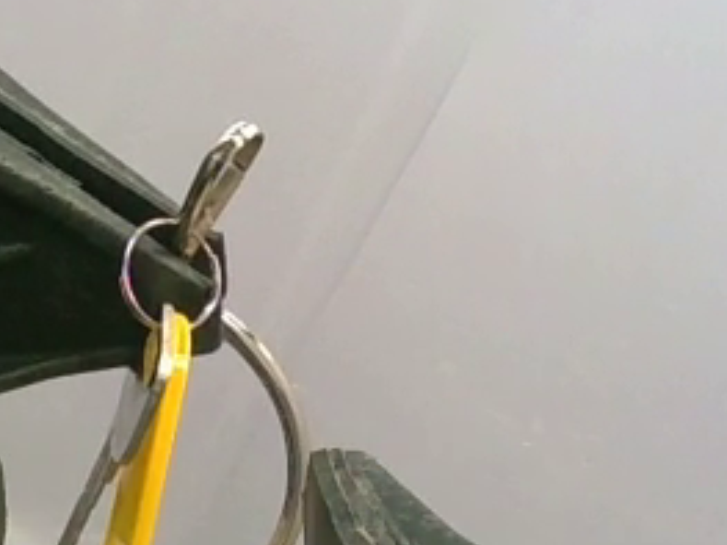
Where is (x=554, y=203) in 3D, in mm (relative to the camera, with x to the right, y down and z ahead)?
(121, -44, 736)

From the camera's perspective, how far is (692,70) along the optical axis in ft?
2.32

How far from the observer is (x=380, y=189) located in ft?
2.50

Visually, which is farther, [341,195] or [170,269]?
[341,195]

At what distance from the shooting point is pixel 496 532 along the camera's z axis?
2.507ft

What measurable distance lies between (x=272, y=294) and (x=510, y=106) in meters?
0.21

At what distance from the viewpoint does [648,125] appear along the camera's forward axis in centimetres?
71.7

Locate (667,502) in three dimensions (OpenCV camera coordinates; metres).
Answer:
(0.197, 0.151, 0.735)

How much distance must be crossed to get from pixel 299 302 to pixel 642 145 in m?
0.25

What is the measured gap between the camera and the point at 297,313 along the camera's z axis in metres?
0.79

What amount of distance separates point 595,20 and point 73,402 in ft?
1.54

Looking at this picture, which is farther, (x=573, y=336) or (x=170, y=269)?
(x=573, y=336)

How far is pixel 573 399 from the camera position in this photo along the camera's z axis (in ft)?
2.44

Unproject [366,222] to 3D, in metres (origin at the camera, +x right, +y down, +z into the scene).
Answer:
(0.000, -0.034, 0.767)

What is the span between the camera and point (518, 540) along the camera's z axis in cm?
76.1

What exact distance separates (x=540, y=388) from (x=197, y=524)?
277 millimetres

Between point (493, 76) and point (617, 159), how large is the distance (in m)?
0.10

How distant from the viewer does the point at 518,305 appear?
2.455ft

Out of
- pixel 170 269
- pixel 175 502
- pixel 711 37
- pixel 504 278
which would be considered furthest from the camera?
pixel 175 502

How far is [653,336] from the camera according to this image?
2.392 feet

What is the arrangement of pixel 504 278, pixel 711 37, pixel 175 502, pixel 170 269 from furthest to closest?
pixel 175 502 > pixel 504 278 > pixel 711 37 > pixel 170 269

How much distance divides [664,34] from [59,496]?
55.2 cm
